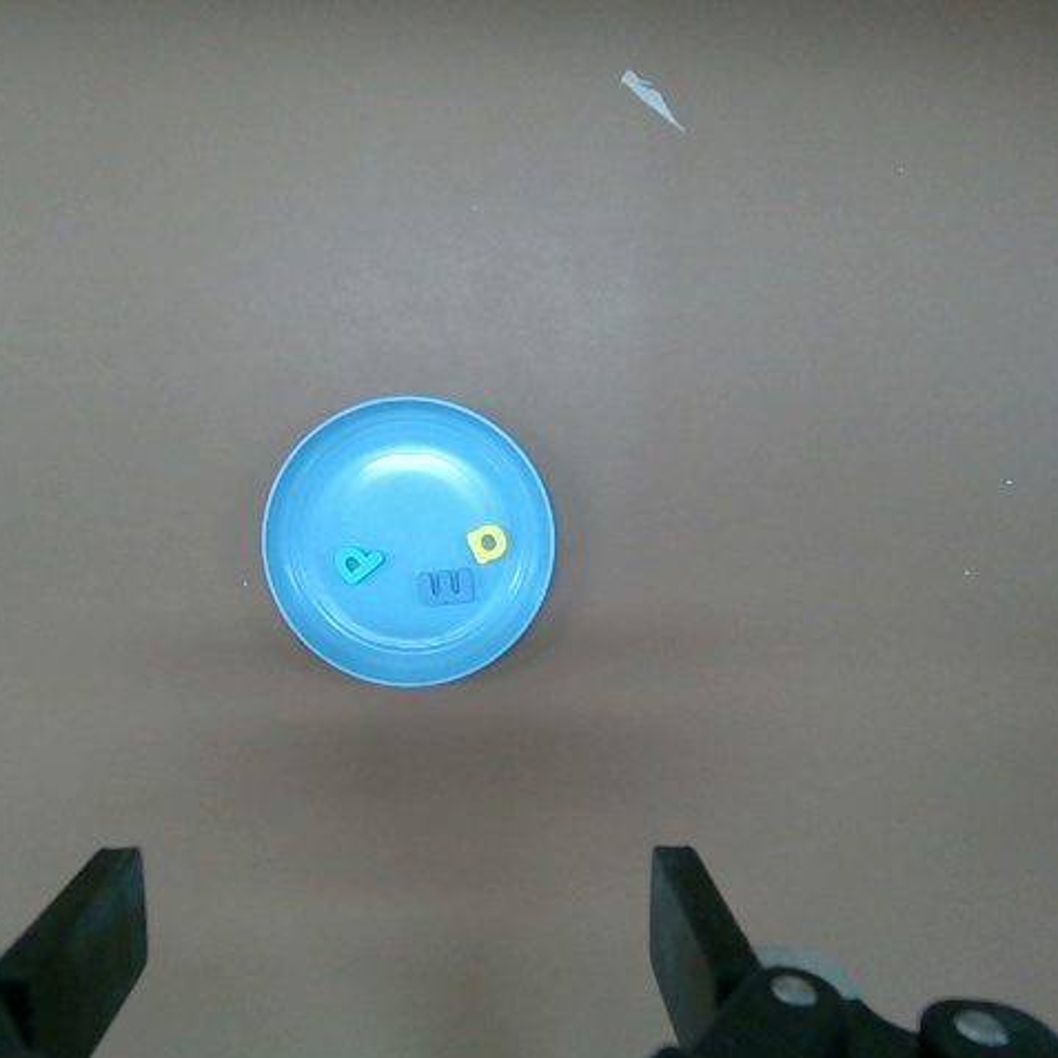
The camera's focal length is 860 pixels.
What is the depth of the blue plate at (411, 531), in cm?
57.9
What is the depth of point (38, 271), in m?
0.58
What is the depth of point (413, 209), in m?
0.58
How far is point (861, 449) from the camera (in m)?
0.59
